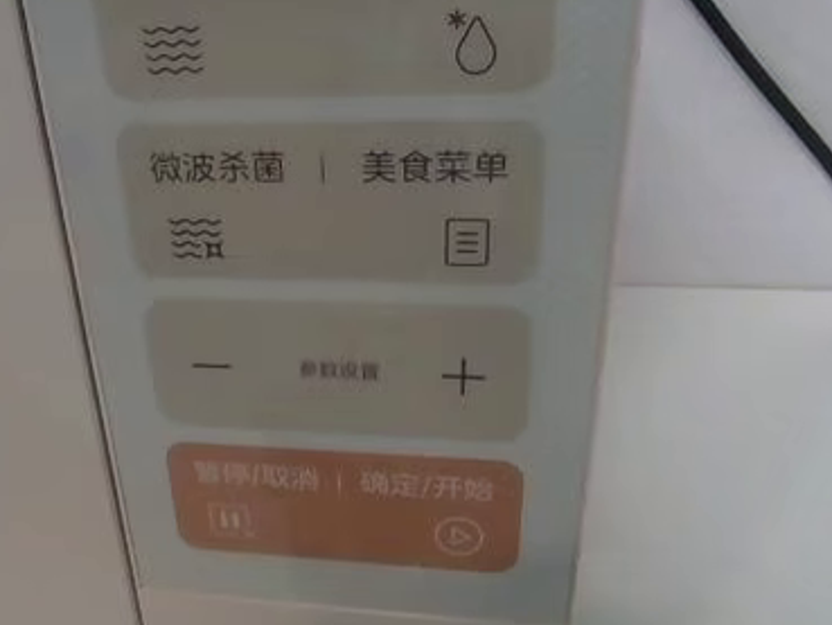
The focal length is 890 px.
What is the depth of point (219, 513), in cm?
15.5
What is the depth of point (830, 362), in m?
0.356
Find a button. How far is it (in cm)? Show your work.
Pixel: (395, 371)
Endpoints: (155, 364), (529, 375)
Size in pixels = sqrt((529 - 155)**2 + (375 - 364)**2) = 374 px
True size ~ 5.8 cm
Depth = focal length * true size / size in pixels = 890 * 5.8 / 374 = 13.8 cm
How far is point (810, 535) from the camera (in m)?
0.267
